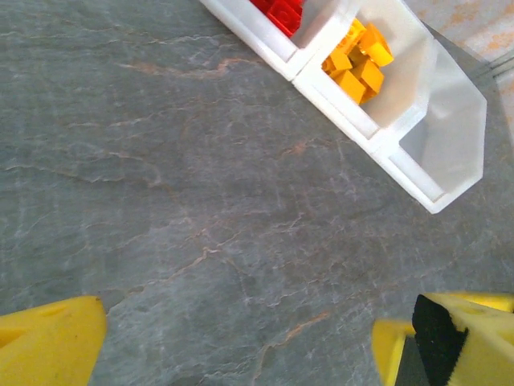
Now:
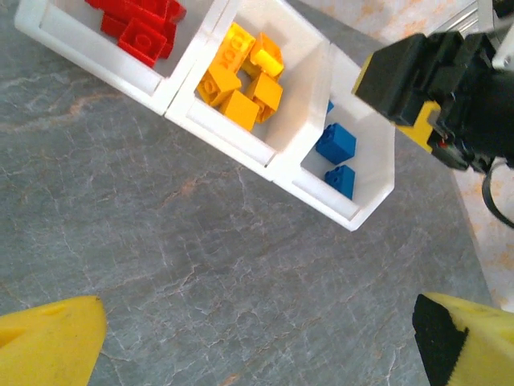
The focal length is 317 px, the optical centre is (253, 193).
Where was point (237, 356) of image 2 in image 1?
[329, 297]
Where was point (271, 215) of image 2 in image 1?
[362, 186]
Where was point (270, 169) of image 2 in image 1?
[372, 142]
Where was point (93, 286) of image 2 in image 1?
[228, 210]
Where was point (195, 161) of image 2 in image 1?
[306, 127]
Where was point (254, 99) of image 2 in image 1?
[360, 80]
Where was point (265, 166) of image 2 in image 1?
[368, 138]
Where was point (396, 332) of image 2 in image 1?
hidden
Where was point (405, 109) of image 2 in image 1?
moved
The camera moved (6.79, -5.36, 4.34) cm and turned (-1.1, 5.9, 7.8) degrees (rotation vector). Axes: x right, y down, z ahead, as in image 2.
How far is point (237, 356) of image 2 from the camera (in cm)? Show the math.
In image 1: (329, 297)
Lens distortion: small
Without the rotation = (329, 297) rotated by (1.1, -5.9, -7.8) degrees = (307, 279)
Shift in y = 279 - 356 = -77 px
Pixels from centre = 279 - 193 = 86 px
Depth = (focal length × move down - pixels from centre × move ahead) / shift = (317 × (-5.36) - 86 × 4.34) / (-77) = (-1699.12 - 373.24) / (-77) = -2072.36 / (-77) = 26.9 cm
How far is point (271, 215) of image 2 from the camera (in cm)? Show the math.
In image 1: (362, 186)
Lens distortion: small
Without the rotation = (362, 186) rotated by (1.1, -5.9, -7.8) degrees = (325, 168)
Shift in x = 325 - 271 = 54 px
Pixels from centre = 325 - 253 = 72 px
Depth = (focal length × move right - pixels from centre × move ahead) / shift = (317 × 6.79 - 72 × 4.34) / 54 = (2152.43 - 312.48) / 54 = 1839.95 / 54 = 34.1 cm
